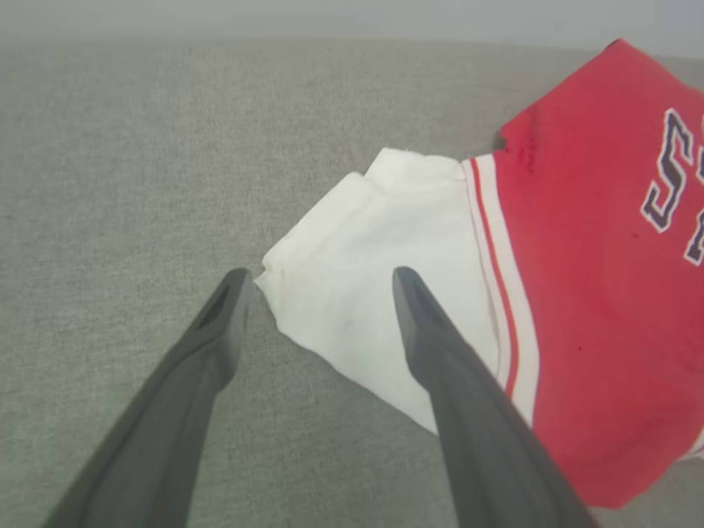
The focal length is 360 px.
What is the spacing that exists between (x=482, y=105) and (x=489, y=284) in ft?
0.513

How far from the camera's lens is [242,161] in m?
0.203

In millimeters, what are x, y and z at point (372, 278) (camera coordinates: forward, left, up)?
(176, -10, -7)

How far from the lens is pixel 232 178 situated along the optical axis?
0.644ft

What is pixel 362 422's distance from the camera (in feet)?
0.504

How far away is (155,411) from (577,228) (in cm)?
21.1

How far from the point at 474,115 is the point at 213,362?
0.252m

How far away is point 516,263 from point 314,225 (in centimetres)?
10.6

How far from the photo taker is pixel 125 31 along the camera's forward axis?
35.9 centimetres

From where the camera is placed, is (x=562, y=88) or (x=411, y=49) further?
(x=411, y=49)

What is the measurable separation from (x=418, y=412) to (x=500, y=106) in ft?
0.751

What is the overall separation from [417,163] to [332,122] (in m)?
0.066

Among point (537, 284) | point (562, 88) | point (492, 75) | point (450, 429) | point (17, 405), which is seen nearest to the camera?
point (450, 429)

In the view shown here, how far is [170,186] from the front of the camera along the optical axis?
18.7cm

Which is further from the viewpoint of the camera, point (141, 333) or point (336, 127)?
point (336, 127)

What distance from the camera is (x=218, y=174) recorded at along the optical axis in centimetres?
19.6

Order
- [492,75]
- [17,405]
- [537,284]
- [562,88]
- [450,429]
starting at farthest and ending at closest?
[492,75]
[562,88]
[537,284]
[17,405]
[450,429]

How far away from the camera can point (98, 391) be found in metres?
0.139

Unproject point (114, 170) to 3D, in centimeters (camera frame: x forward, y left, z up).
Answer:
(18.6, 12.9, 5.1)

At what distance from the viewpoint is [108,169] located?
186 millimetres

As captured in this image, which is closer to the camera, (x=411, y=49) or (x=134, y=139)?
(x=134, y=139)

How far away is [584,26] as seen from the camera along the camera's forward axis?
510mm

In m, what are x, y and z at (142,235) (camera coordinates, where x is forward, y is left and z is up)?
(0.172, 0.103, 0.014)
